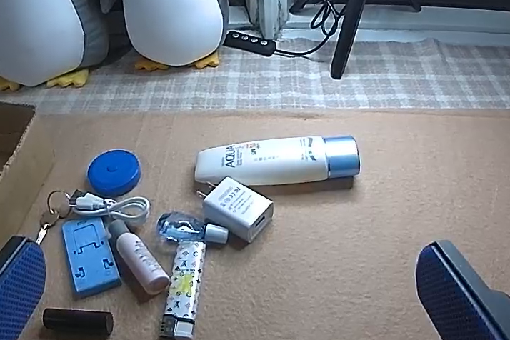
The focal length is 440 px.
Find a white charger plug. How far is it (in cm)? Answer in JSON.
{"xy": [236, 209], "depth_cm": 34.1}
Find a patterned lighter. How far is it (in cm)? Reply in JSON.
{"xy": [182, 288], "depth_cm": 30.3}
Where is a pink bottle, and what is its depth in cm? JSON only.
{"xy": [139, 260], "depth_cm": 31.4}
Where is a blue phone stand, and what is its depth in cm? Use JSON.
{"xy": [88, 254], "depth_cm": 33.3}
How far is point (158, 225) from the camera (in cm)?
34.4
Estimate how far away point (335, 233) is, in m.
0.34
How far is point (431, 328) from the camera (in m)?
0.27
